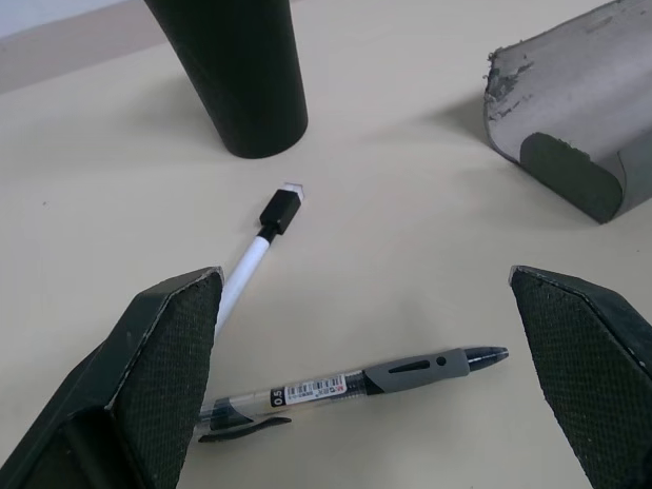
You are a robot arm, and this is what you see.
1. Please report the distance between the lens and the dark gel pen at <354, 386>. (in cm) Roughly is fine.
16 centimetres
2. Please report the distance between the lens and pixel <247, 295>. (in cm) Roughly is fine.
20 centimetres
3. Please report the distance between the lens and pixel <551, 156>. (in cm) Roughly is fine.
20 centimetres
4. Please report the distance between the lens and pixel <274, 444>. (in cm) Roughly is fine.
15 centimetres
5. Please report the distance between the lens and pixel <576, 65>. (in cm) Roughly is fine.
25 centimetres
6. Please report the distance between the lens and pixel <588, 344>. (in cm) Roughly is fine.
7 centimetres
